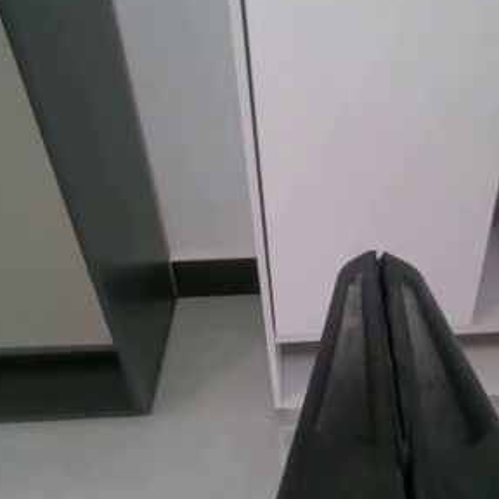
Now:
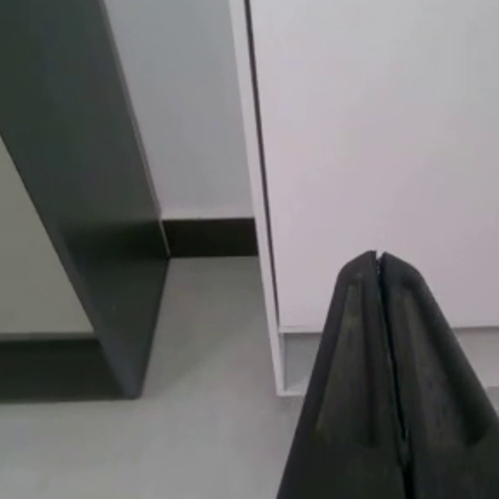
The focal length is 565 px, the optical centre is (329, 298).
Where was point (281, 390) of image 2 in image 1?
[278, 402]
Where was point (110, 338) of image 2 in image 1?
[127, 351]
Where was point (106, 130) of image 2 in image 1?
[129, 176]
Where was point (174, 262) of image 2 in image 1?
[180, 301]
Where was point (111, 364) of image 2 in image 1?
[127, 378]
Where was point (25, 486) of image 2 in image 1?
[43, 492]
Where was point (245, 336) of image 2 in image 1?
[245, 361]
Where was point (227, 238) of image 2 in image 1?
[229, 278]
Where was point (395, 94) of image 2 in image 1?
[365, 125]
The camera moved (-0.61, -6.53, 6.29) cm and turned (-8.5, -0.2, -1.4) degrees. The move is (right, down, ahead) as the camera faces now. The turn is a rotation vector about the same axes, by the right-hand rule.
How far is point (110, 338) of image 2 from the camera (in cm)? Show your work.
Match in image 1: (127, 351)
Lens distortion: small
Corrected for the turn = (127, 351) rotated by (8.5, 0.2, 1.4) degrees = (129, 262)
Disparity in y = 262 - 338 = -76 px
Pixels from centre = 262 - 298 = -36 px
Depth = (focal length · move down - pixels from centre · move ahead) / disparity = (565 · (-6.53) - (-36) · 6.29) / (-76) = (-3689.45 - (-226.44)) / (-76) = -3463.01 / (-76) = 45.6 cm
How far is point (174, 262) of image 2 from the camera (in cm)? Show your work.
Match in image 1: (180, 301)
Lens distortion: small
Corrected for the turn = (180, 301) rotated by (8.5, 0.2, 1.4) degrees = (182, 213)
Disparity in y = 213 - 262 = -49 px
Pixels from centre = 213 - 298 = -85 px
Depth = (focal length · move down - pixels from centre · move ahead) / disparity = (565 · (-6.53) - (-85) · 6.29) / (-49) = (-3689.45 - (-534.65)) / (-49) = -3154.8 / (-49) = 64.4 cm
